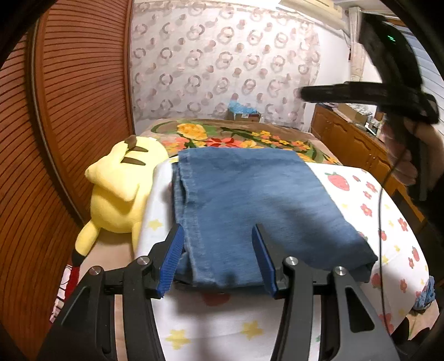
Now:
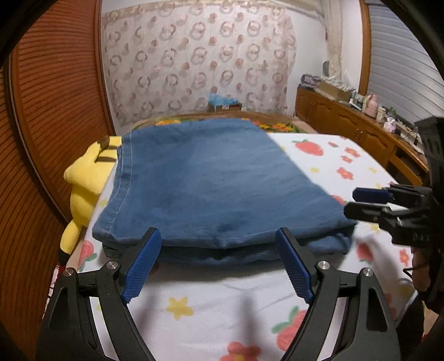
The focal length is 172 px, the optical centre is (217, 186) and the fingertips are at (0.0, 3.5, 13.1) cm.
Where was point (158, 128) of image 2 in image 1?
[217, 150]
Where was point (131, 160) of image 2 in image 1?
[193, 184]
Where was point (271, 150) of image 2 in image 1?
[318, 187]
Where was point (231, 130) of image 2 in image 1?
[284, 162]
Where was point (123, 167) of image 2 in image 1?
[188, 194]
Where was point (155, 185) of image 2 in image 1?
[223, 216]
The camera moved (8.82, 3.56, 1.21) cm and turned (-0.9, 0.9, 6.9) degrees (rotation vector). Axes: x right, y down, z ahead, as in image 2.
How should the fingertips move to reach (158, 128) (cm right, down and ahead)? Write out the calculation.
In image 1: (217, 150)
Lens distortion: too large to triangulate
Depth by eye ≈ 27.5 cm
Right of the camera ≈ -10.3 cm
Down from the camera ≈ -10.2 cm
From the fingertips = (right, down, depth) - fingertips = (-10.3, -10.2, 27.5) - (0.0, 3.5, 13.1) = (-10.3, -13.7, 14.4) cm
Between the fingers? no
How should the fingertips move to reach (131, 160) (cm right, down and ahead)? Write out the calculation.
In image 1: (193, 184)
Lens distortion: too large to triangulate
Depth by eye ≈ 22.6 cm
Right of the camera ≈ -12.6 cm
Down from the camera ≈ -3.8 cm
From the fingertips = (right, down, depth) - fingertips = (-12.6, -3.8, 22.6) - (0.0, 3.5, 13.1) = (-12.6, -7.3, 9.5) cm
Between the fingers? no
